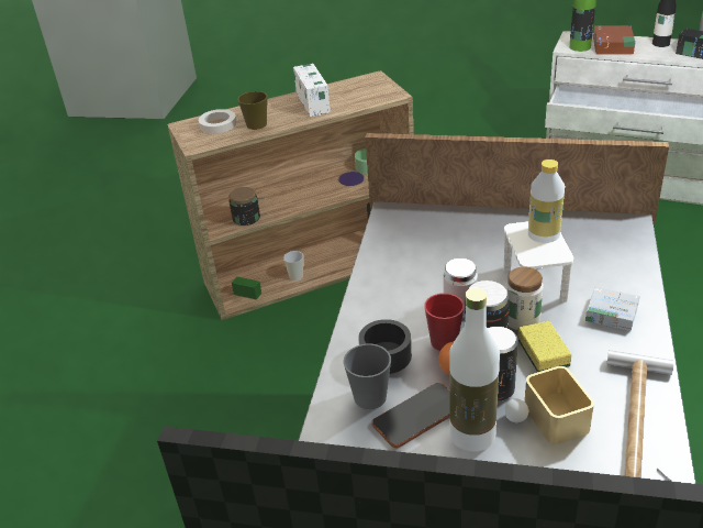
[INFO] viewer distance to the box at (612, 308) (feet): 5.1
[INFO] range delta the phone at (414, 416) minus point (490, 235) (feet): -1.4
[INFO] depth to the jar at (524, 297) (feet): 4.9
